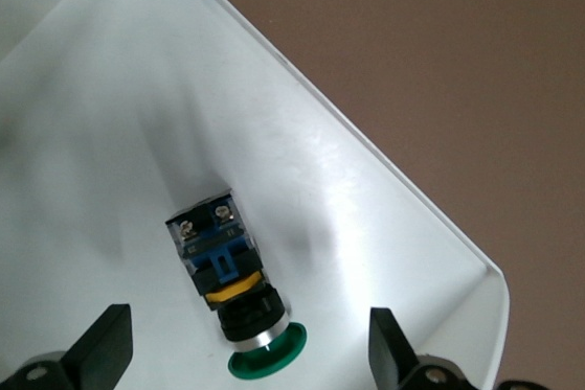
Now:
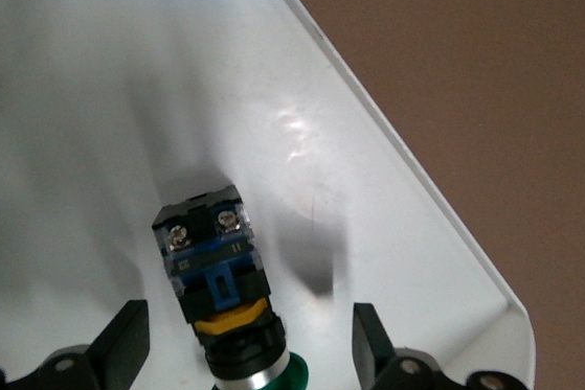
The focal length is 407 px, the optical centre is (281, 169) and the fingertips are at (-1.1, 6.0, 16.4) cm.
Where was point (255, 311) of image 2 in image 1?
[251, 281]
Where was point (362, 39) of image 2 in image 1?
[333, 56]
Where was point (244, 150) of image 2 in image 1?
[237, 159]
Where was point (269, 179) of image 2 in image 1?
[260, 180]
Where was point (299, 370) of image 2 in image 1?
[299, 332]
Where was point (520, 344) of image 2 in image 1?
[495, 300]
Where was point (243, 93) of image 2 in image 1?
[230, 114]
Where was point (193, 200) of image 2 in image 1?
[199, 202]
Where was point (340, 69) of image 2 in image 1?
[307, 86]
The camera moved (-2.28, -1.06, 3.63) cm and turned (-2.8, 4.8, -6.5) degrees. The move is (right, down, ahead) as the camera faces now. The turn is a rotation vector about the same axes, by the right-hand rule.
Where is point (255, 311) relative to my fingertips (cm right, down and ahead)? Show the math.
Same point in image 1: (251, 281)
Lens distortion: small
Without the rotation = (251, 281) rotated by (2.8, -4.8, 6.5) degrees = (206, 255)
Shift in y = 255 − 311 = -56 px
Pixels from centre = 255 − 169 = 86 px
Depth = (focal length × move down − pixels from centre × move ahead) ÷ shift = (407 × (-1.06) − 86 × 3.63) ÷ (-56) = (-431.42 − 312.18) ÷ (-56) = -743.6 ÷ (-56) = 13.3 cm
Right of the camera = (x − centre x) × depth ÷ focal length = (255 − 281) × 13.3 ÷ 407 = -0.8 cm
Down from the camera = (y − centre y) × depth ÷ focal length = (311 − 169) × 13.3 ÷ 407 = 4.6 cm
From the fingertips = (right, down, depth) − fingertips = (-0.8, 4.6, 13.3) − (-1.1, 6.0, 16.4) = (0.3, -1.4, -3.1) cm
Would the fingertips close on that exact spot? maybe
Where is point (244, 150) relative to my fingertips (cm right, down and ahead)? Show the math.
Same point in image 1: (237, 159)
Lens distortion: small
Without the rotation = (237, 159) rotated by (2.8, -4.8, 6.5) degrees = (205, 132)
Shift in x = 205 − 244 = -39 px
Pixels from centre = 205 − 281 = -76 px
Depth = (focal length × move right − pixels from centre × move ahead) ÷ shift = (407 × (-2.28) − (-76) × 3.63) ÷ (-39) = (-927.96 − (-275.88)) ÷ (-39) = -652.08 ÷ (-39) = 16.7 cm
Right of the camera = (x − centre x) × depth ÷ focal length = (244 − 281) × 16.7 ÷ 407 = -1.5 cm
Down from the camera = (y − centre y) × depth ÷ focal length = (150 − 169) × 16.7 ÷ 407 = -0.8 cm
From the fingertips = (right, down, depth) − fingertips = (-1.5, -0.8, 16.7) − (-1.1, 6.0, 16.4) = (-0.4, -6.8, 0.3) cm
Would the fingertips close on that exact spot? no
